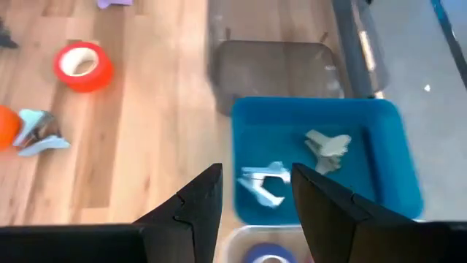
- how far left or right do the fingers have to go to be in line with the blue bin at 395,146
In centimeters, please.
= right by 16.6
